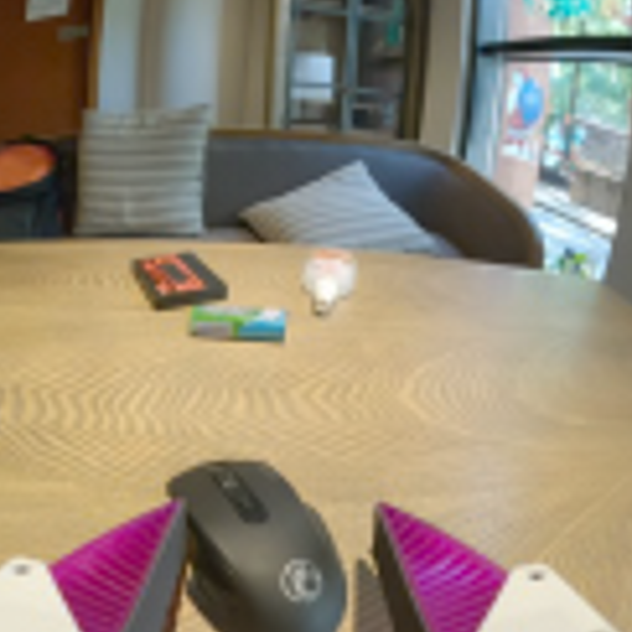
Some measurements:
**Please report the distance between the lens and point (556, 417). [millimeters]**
The depth is 339 millimeters.

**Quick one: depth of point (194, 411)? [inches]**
I'd say 11.9 inches.

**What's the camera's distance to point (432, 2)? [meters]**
Roughly 1.994 meters.

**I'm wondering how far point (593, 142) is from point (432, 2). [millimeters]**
About 1332 millimeters apart.

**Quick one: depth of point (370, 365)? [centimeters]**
About 38.6 centimeters.

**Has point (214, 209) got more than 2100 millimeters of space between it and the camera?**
no

